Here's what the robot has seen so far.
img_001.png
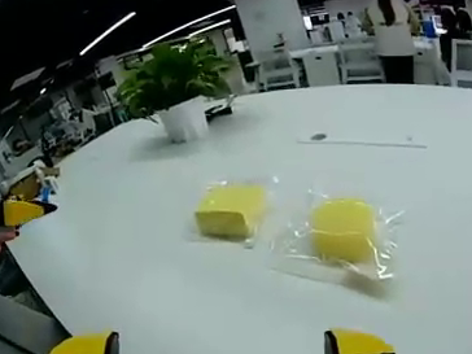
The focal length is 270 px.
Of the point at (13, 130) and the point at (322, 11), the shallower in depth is the point at (13, 130).
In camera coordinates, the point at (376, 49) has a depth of 232.6 cm.
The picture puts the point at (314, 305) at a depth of 24.9 cm.
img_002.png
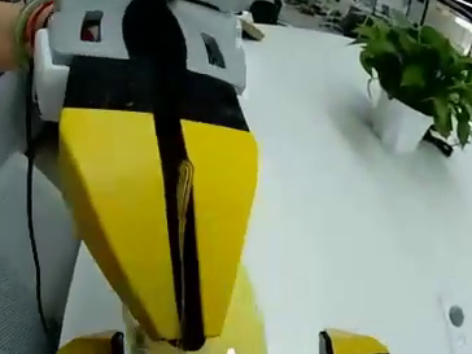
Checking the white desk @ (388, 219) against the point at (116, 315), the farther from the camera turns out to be the white desk @ (388, 219).
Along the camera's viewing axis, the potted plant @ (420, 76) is 44.1 cm out.
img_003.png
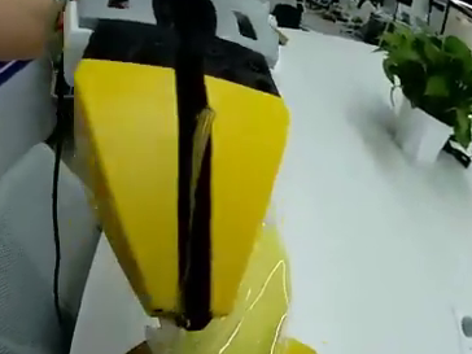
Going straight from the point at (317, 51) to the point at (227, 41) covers 129.7 cm.
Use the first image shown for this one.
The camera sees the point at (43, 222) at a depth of 70.1 cm.
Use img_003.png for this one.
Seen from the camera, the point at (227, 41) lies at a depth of 8.0 cm.
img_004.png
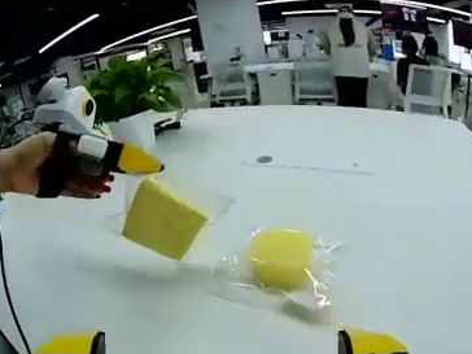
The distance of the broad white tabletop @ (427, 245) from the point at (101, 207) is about 63.0 cm.
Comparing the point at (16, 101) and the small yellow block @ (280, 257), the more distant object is the point at (16, 101).
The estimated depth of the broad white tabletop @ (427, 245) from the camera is 32.0 cm.
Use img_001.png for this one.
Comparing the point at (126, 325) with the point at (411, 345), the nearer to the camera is the point at (411, 345).
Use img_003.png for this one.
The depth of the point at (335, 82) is 88.2 cm.
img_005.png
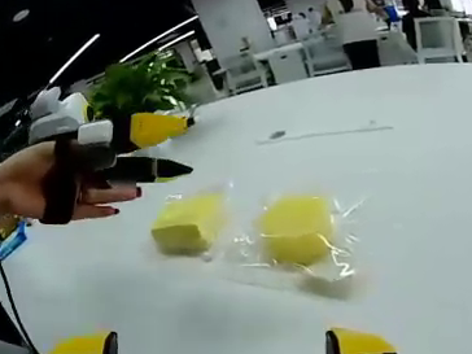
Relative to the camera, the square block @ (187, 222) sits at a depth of 34.8 cm.
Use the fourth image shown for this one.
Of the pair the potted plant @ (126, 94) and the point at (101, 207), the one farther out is the potted plant @ (126, 94).
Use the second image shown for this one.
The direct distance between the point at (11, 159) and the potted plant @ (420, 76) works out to 72.2 cm.
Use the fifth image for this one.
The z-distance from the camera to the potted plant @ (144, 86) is 77.6 cm.
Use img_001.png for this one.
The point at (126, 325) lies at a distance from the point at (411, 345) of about 31.8 cm.
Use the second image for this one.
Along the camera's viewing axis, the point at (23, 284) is 25.9 cm out.
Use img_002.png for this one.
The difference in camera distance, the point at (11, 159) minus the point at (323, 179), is -21.9 cm.
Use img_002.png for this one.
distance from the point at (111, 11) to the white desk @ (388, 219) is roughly 50.3 cm
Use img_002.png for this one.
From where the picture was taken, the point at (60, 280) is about 32.3 cm away.
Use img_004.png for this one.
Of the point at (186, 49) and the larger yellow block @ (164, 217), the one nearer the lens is the larger yellow block @ (164, 217).
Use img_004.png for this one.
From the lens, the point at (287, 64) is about 316.7 cm away.
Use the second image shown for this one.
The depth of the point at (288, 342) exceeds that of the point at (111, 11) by 20.7 cm.
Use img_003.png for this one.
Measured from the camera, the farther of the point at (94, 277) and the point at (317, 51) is the point at (317, 51).
